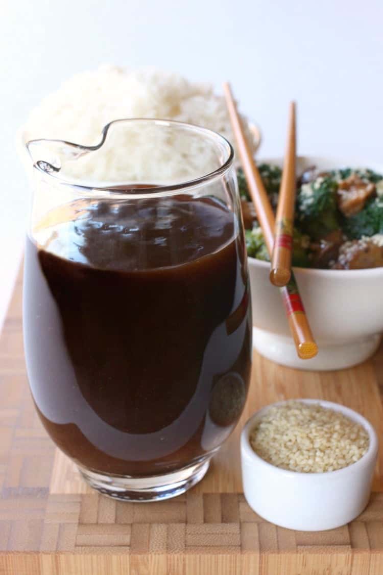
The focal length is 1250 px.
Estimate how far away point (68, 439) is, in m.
0.56
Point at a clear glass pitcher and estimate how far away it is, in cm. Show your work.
Location: (138, 303)
Opposite edges: (135, 119), (141, 499)
Size in pixels = sqrt((141 - 135)^2 + (499 - 119)^2) = 380 px
True size ≈ 16.3 cm
Distance = focal length * true size / size in pixels = 1250 * 16.3 / 380 = 53.6 cm
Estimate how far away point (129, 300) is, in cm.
51.6
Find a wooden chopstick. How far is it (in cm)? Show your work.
Location: (267, 230)
Opposite edges: (223, 85), (308, 357)
Size in pixels = sqrt((308 - 223)^2 + (357 - 85)^2) = 285 px
True size ≈ 14.1 cm
Distance = focal length * true size / size in pixels = 1250 * 14.1 / 285 = 61.8 cm
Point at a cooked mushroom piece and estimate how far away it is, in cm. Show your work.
Location: (354, 194)
Opposite edges: (341, 211), (364, 180)
Size in pixels = sqrt((364 - 341)^2 + (211 - 180)^2) = 39 px
True size ≈ 2.1 cm
Distance = focal length * true size / size in pixels = 1250 * 2.1 / 39 = 67.3 cm
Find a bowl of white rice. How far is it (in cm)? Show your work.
Location: (119, 104)
Opposite edges: (19, 131), (252, 124)
Size in pixels = sqrt((252 - 19)^2 + (131 - 124)^2) = 233 px
True size ≈ 13.8 cm
Distance = focal length * true size / size in pixels = 1250 * 13.8 / 233 = 74.0 cm
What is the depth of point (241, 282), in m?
0.55
